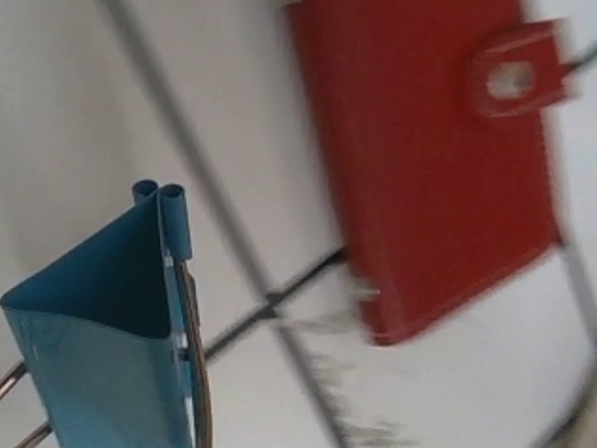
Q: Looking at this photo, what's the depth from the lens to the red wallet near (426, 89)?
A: about 18.7 centimetres
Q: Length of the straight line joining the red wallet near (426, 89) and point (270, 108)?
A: about 3.7 centimetres
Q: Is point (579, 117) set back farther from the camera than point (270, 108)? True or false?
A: true
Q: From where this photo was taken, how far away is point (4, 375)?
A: about 14.7 centimetres
